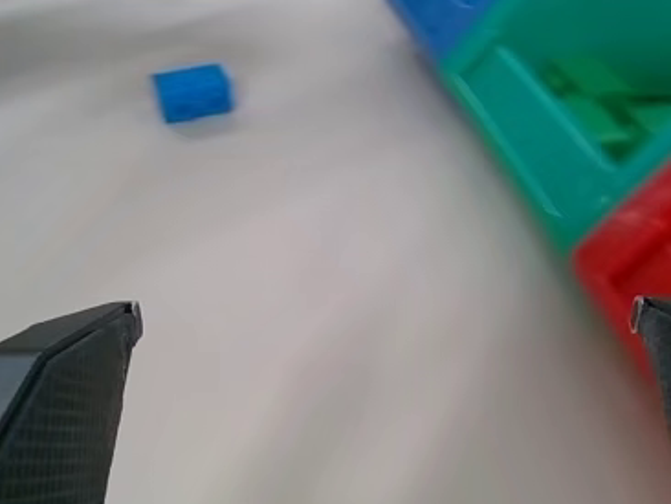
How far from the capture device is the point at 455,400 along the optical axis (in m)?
0.209

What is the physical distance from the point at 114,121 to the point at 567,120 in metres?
0.201

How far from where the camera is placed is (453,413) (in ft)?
0.675

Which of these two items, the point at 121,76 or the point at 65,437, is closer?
the point at 65,437

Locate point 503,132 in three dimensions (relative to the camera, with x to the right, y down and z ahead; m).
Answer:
(0.058, -0.041, 0.250)

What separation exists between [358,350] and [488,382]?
40 mm

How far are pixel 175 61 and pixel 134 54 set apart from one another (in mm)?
24

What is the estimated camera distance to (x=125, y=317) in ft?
0.334

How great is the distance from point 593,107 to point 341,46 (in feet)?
0.531

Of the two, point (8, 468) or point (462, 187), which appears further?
point (462, 187)

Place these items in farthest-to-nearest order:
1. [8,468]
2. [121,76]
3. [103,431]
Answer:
[121,76] → [103,431] → [8,468]

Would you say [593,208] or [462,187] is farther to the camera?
[462,187]

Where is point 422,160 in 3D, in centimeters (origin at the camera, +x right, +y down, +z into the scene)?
(3.6, -3.8, 30.1)

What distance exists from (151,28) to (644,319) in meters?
0.355

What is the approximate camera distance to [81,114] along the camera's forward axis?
1.093ft

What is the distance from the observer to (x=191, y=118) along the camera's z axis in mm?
318

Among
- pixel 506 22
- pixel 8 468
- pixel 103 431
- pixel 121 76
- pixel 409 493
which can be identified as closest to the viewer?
pixel 8 468

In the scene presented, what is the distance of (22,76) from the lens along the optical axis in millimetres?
361

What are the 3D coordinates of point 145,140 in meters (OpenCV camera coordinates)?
(-0.082, -0.048, 0.315)

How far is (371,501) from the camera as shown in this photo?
18.5cm

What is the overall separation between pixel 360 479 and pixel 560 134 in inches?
4.71

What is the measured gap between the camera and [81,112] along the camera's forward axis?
13.17 inches

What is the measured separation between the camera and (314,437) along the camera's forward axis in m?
0.200
